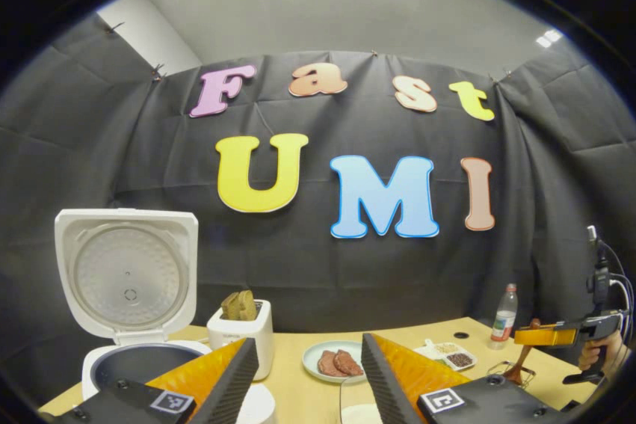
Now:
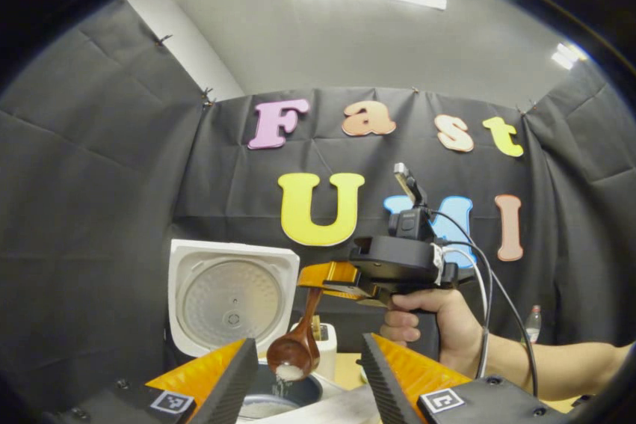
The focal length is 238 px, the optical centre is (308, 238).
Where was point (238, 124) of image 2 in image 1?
[182, 95]
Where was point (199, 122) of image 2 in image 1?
[146, 97]
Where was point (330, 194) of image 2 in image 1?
[270, 156]
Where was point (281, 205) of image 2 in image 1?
[218, 171]
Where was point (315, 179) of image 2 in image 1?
[254, 141]
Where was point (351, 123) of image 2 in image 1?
[299, 84]
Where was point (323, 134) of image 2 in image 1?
[267, 96]
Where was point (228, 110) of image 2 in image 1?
[175, 82]
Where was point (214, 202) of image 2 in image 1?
[152, 173]
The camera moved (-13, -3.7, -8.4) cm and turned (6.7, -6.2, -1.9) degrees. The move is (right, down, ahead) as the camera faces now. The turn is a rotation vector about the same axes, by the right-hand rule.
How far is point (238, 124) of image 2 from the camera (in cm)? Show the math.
In image 1: (182, 95)
Lens distortion: too large to triangulate
Depth by eye ~ 109.7 cm
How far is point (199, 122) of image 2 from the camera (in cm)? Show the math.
In image 1: (146, 97)
Lens distortion: too large to triangulate
Depth by eye ~ 109.9 cm
